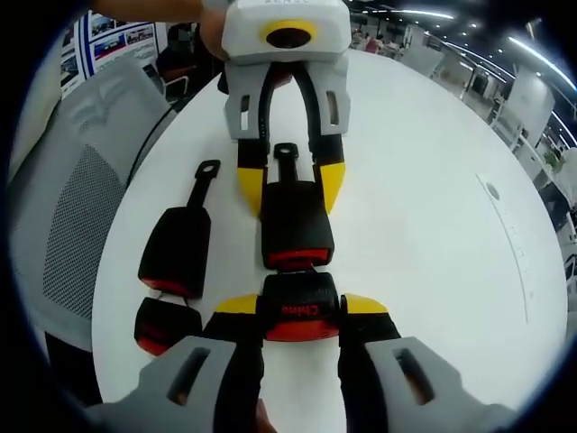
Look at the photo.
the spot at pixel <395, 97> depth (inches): 14.2
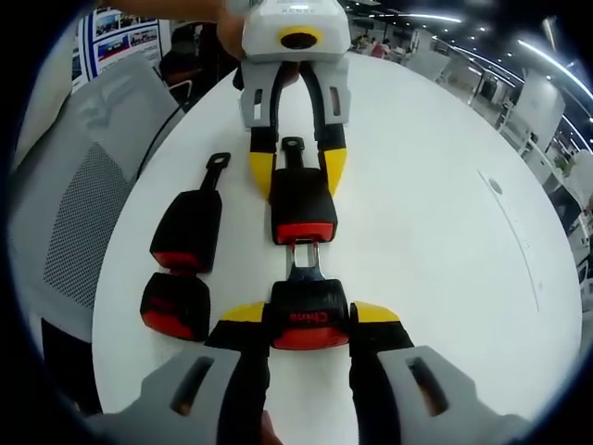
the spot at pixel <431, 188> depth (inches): 8.7
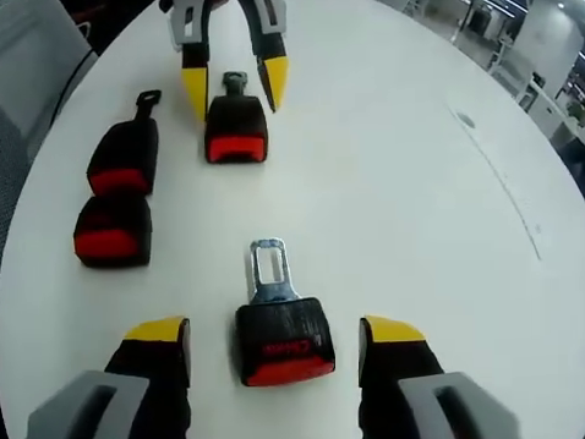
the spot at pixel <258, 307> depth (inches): 5.2
